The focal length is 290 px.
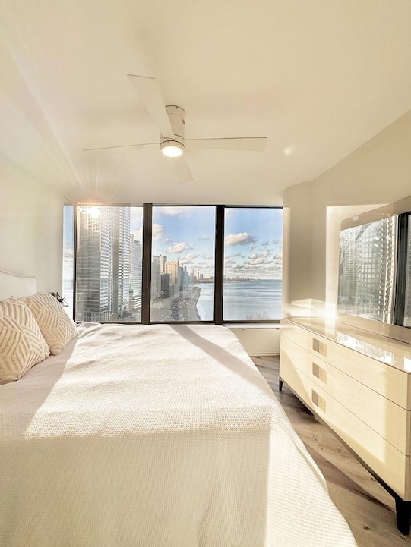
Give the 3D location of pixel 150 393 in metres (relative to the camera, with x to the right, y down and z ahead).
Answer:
(-0.24, 0.53, 1.29)

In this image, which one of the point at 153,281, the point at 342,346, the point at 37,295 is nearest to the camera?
the point at 342,346

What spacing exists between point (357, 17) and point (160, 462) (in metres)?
1.94

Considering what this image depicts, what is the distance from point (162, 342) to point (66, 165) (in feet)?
6.71

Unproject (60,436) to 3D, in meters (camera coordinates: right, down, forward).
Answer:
(-0.50, 0.56, 0.99)

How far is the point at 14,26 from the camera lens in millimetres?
1310

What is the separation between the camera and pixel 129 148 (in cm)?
224

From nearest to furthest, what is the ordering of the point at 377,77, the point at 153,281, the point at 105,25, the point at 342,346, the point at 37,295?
the point at 105,25 < the point at 377,77 < the point at 342,346 < the point at 37,295 < the point at 153,281

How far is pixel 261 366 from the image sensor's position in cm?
380

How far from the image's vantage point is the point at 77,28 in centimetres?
134

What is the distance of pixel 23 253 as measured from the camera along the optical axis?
9.59 feet

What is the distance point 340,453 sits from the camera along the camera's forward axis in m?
2.04

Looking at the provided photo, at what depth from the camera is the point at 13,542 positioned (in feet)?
3.00

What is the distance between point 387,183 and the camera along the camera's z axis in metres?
2.24

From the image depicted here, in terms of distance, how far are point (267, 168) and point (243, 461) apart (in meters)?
2.74

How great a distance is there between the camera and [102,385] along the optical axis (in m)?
1.36

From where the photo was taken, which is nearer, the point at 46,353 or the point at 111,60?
the point at 111,60

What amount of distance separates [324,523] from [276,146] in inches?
98.4

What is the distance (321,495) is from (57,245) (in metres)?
3.78

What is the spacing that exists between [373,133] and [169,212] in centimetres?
293

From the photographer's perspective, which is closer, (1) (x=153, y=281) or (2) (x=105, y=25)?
(2) (x=105, y=25)

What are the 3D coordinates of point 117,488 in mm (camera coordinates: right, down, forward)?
(-291, 710, 951)

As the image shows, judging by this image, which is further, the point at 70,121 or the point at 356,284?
the point at 356,284
